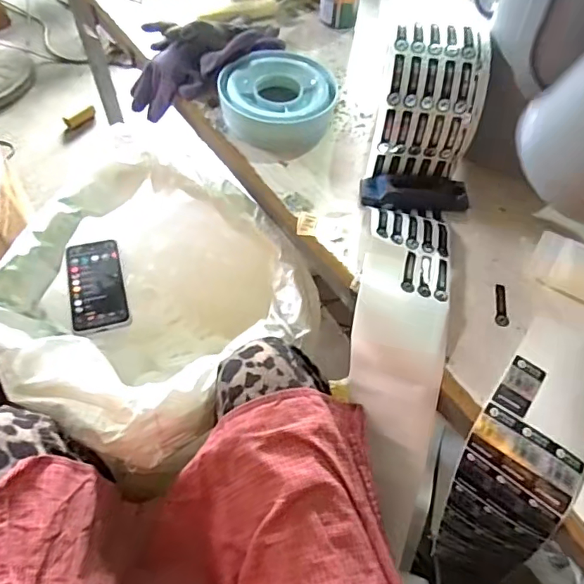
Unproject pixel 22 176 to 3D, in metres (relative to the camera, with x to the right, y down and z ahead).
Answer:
(-0.759, -0.325, 1.407)

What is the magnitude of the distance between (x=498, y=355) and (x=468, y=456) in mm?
106

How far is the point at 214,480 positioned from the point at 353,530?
5.92 inches

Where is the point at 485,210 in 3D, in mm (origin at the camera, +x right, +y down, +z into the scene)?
(243, -103, 612)

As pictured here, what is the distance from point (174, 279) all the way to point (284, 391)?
30.7cm

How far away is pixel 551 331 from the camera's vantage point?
497 mm

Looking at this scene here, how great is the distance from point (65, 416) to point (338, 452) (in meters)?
0.298

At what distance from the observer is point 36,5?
1704mm

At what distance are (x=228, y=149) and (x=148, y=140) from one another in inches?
36.65

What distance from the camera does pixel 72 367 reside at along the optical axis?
0.546m

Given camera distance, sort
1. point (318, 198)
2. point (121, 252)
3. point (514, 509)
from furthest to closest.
point (121, 252) → point (318, 198) → point (514, 509)

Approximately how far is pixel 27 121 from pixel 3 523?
1.389m

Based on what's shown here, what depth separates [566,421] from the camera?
462 mm

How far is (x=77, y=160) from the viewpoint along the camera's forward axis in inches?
57.95

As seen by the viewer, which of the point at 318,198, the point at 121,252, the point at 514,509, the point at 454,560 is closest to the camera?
the point at 514,509

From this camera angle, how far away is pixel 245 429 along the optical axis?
19.15 inches

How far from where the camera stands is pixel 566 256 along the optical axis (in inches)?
21.18

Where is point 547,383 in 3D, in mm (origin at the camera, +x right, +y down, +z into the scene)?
(249, 88, 473)

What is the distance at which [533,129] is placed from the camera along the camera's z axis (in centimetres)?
49.0

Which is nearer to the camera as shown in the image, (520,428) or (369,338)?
(520,428)

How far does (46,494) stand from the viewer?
0.459m

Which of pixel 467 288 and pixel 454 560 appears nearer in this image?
pixel 467 288
